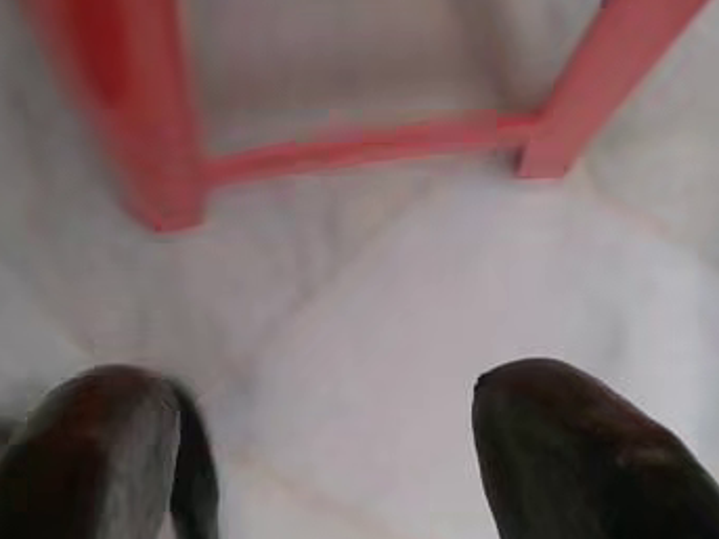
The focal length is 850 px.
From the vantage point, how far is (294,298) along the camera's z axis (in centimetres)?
61.5

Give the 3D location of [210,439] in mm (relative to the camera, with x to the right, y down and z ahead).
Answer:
(-110, 125, 609)

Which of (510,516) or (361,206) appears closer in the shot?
(510,516)

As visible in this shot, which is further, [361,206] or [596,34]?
[361,206]

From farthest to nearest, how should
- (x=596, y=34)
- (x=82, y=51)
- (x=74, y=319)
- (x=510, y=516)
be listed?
(x=74, y=319)
(x=596, y=34)
(x=82, y=51)
(x=510, y=516)

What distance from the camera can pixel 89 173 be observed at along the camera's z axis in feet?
2.002

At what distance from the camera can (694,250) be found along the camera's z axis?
644mm

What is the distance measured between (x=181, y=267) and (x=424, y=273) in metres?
0.177

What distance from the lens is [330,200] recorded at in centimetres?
62.1

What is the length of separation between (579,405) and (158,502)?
0.049 m

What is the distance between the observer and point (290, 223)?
2.027 ft

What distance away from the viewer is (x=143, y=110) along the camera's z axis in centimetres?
36.9

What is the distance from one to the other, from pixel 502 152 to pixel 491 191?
3.0 centimetres

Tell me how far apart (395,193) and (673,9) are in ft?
0.901

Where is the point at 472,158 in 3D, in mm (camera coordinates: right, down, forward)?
(81, -79, 632)

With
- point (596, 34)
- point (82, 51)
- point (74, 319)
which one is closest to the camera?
point (82, 51)

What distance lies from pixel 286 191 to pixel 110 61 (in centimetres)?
30.5

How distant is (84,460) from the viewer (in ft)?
0.235

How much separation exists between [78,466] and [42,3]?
0.235 meters

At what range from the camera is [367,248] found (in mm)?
621

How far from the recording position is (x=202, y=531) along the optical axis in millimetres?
586

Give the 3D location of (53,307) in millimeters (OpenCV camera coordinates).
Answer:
(-224, 28, 604)

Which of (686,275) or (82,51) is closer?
(82,51)
